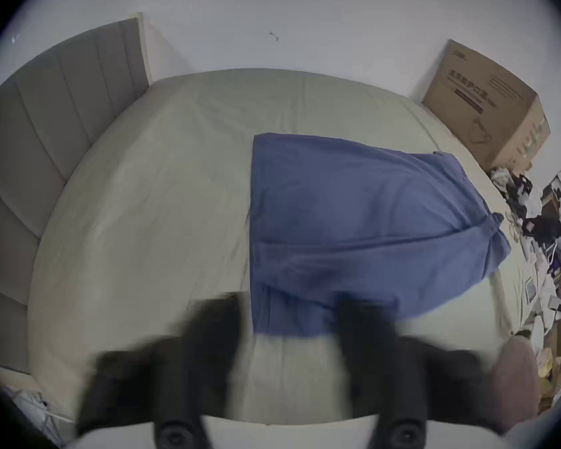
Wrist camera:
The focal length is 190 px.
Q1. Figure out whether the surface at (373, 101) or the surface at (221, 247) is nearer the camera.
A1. the surface at (221, 247)

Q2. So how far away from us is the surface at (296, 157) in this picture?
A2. roughly 33.0 cm

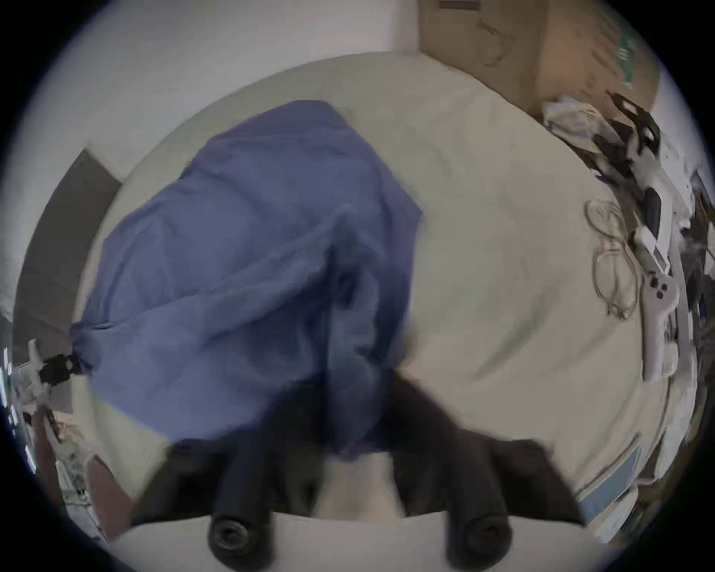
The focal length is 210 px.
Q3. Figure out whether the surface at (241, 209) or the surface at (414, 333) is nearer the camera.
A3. the surface at (414, 333)

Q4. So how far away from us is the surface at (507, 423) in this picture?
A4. roughly 8.7 cm

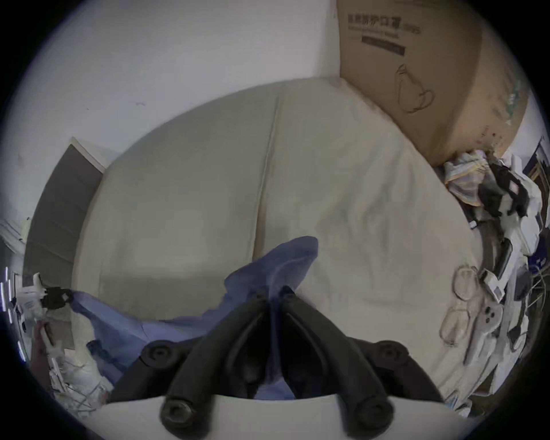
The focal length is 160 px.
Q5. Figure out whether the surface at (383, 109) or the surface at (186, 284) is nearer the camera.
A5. the surface at (186, 284)

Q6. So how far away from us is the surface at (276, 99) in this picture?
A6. roughly 42.8 cm

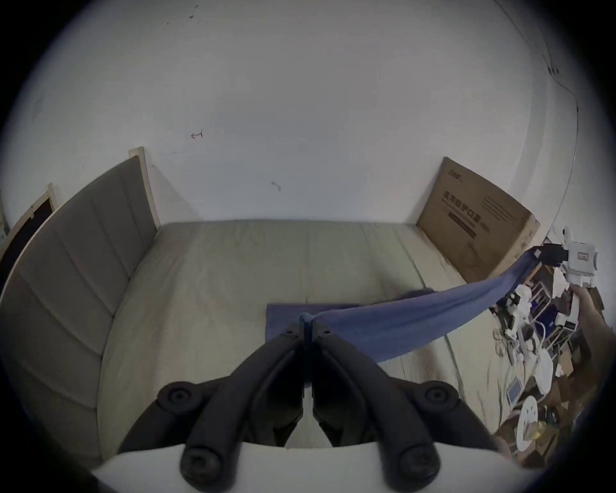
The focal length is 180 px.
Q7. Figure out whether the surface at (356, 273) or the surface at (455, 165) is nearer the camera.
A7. the surface at (356, 273)

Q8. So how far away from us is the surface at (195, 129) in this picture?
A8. roughly 51.1 cm

